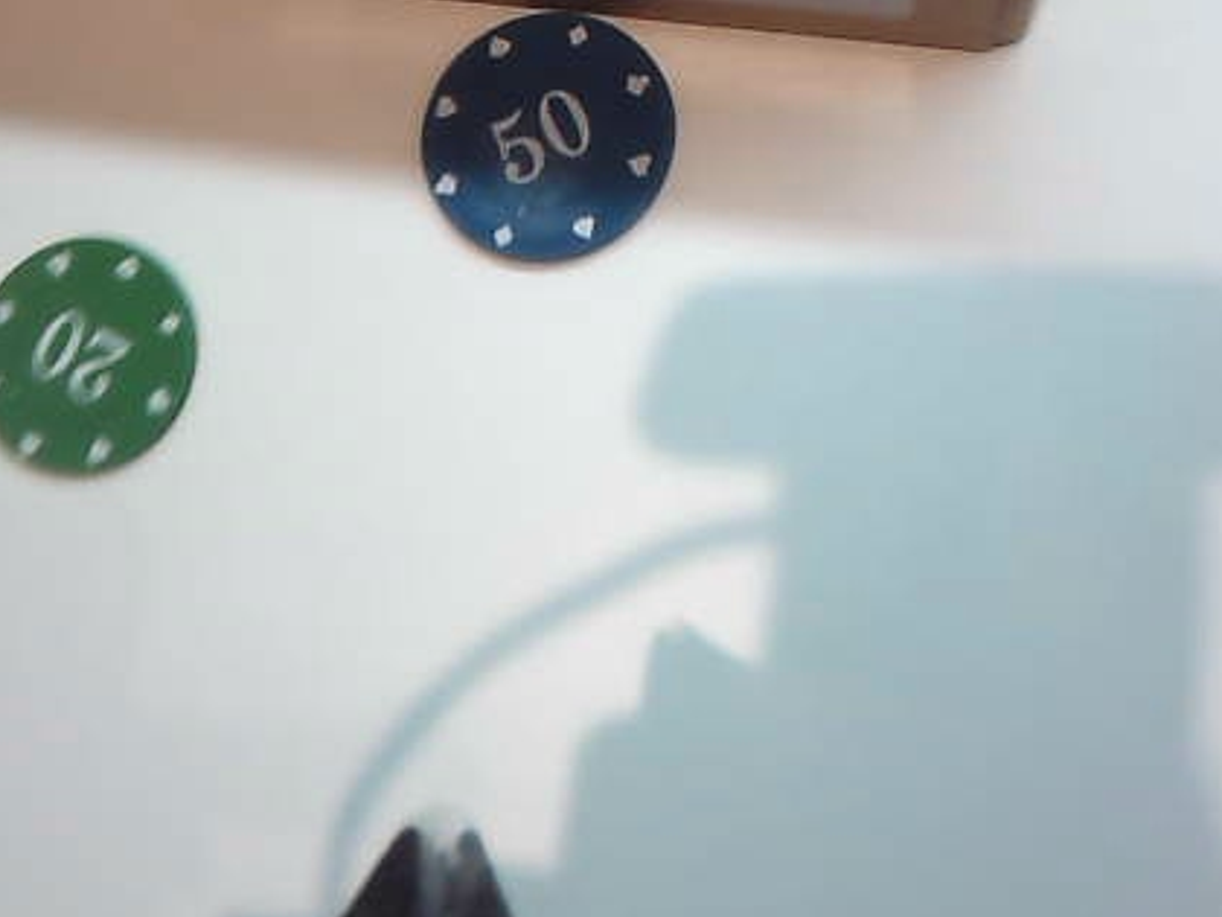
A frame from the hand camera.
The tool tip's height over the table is 90 millimeters.
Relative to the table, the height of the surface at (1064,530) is 0 millimeters.
